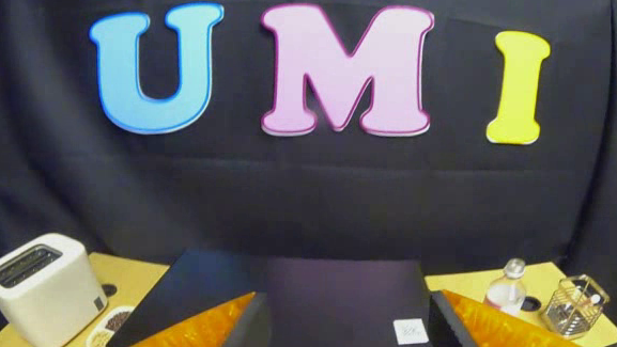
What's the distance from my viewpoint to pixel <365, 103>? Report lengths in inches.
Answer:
30.0 inches
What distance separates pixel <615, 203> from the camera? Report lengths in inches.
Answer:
29.0 inches
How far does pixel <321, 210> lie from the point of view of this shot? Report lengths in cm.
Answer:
83.8 centimetres
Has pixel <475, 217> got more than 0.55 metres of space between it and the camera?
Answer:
yes
